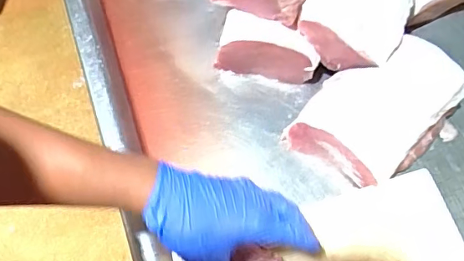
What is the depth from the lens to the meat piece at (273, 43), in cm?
56.3
